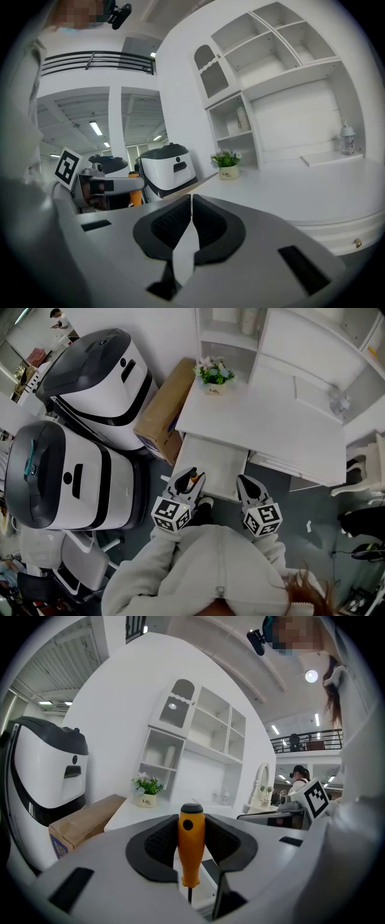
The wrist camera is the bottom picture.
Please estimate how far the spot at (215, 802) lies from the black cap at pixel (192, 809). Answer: Straight-line distance, the spot at (215, 802) to the black cap at pixel (192, 809): 960 mm.
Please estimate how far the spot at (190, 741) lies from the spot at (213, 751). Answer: Straight-line distance, the spot at (190, 741) to the spot at (213, 751): 242 mm.
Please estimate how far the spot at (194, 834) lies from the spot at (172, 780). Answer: Straight-line distance, the spot at (194, 834) to the spot at (172, 780): 602 mm.
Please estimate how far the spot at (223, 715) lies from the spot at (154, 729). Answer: Straight-line distance, the spot at (223, 715) to the spot at (154, 729): 814 mm.
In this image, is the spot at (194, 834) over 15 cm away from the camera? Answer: no
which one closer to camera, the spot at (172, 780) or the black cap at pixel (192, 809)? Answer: Weighing the spot at (172, 780) against the black cap at pixel (192, 809) for camera distance, the nearer is the black cap at pixel (192, 809).
